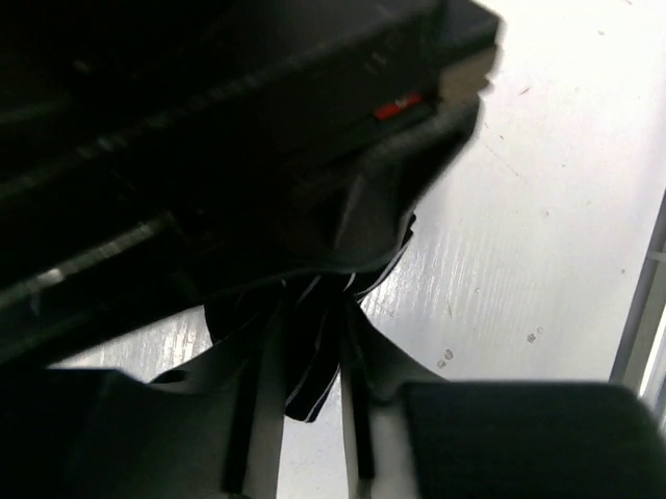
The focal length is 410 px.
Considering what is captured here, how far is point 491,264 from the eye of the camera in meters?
0.172

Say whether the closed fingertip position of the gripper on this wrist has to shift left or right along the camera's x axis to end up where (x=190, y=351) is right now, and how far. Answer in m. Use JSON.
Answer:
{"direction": "left", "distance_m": 0.049}

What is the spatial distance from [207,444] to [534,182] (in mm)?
160

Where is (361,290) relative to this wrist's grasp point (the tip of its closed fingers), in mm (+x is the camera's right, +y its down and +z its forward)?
(17, -4, 2)

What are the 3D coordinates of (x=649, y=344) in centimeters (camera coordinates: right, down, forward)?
(14.9, 4.3, 18.9)

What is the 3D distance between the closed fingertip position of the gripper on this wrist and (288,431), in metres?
0.063

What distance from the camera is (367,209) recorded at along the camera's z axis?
96 millimetres

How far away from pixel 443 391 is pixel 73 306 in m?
0.047

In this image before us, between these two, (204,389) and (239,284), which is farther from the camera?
(239,284)

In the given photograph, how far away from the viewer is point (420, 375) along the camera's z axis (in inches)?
3.00

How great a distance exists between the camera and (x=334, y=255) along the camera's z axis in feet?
0.349

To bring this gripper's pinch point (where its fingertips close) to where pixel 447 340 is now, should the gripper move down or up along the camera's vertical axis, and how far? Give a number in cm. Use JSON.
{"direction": "down", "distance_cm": 2.0}

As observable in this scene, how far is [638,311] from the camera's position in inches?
7.33

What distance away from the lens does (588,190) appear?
17.2 centimetres

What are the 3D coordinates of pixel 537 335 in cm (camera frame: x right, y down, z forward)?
(9.2, 3.7, 18.0)

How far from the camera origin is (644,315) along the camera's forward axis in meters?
0.187

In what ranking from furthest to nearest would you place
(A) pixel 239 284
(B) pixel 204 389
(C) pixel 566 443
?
(A) pixel 239 284
(B) pixel 204 389
(C) pixel 566 443

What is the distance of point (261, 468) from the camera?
0.106m

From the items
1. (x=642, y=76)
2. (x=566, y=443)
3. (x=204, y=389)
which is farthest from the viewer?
(x=642, y=76)

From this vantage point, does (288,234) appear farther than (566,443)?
Yes

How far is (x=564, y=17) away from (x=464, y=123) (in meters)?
0.135

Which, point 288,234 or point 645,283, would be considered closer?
point 288,234

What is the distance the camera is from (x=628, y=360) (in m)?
0.190

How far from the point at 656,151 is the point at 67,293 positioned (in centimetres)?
21.8

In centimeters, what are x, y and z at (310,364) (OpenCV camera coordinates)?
(-0.8, 4.0, 14.7)

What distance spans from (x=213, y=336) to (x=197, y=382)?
0.075 meters

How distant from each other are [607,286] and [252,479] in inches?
6.74
